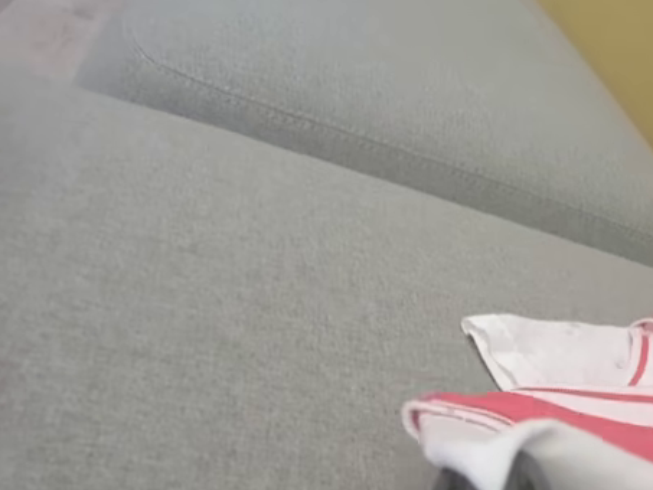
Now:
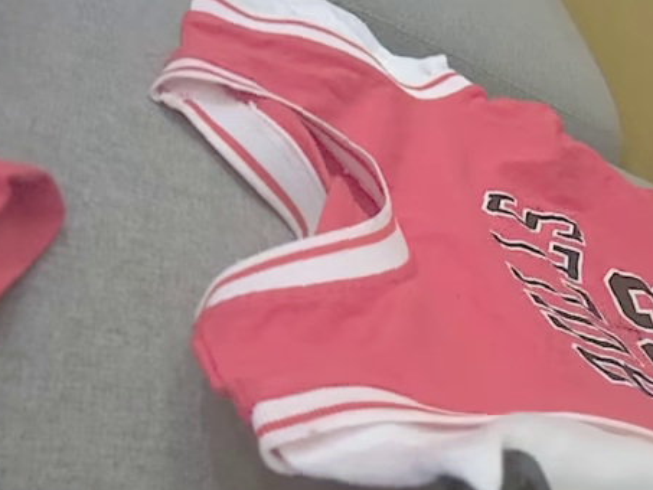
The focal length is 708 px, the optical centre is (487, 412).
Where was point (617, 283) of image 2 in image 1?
out of view
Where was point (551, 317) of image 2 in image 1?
hidden
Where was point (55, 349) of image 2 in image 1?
out of view
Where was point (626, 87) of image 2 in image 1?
out of view
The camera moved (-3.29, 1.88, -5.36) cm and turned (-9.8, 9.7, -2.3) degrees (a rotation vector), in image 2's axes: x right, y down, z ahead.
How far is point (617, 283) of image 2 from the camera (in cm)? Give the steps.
Same point in image 1: out of view, so can't triangulate
Estimated depth ≈ 35.5 cm
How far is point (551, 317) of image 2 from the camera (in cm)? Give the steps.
Same point in image 1: hidden, so can't triangulate
Estimated depth ≈ 28.4 cm
